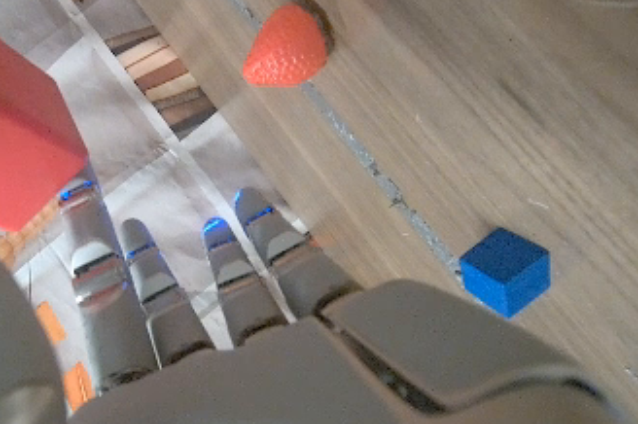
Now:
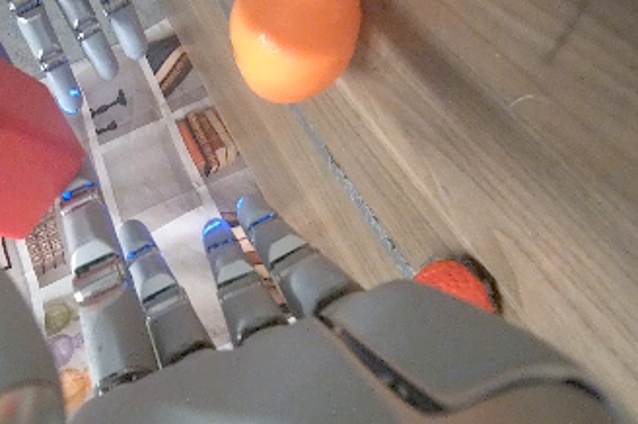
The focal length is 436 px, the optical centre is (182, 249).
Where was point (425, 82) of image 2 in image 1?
out of view
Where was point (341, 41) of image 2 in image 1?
out of view
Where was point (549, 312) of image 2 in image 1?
[363, 25]
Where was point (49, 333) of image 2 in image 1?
out of view
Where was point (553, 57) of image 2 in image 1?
out of view
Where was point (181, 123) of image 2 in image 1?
out of view
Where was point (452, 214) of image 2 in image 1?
out of view
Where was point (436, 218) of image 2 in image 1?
out of view
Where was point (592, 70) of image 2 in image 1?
out of view
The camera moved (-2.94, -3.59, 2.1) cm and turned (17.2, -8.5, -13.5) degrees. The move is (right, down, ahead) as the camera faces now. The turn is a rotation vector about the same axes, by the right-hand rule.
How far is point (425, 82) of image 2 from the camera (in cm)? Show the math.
Match in image 1: out of view, so can't triangulate
Depth by eye ≈ 21.9 cm
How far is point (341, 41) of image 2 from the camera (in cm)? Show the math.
Match in image 1: out of view, so can't triangulate
Depth by eye ≈ 23.0 cm
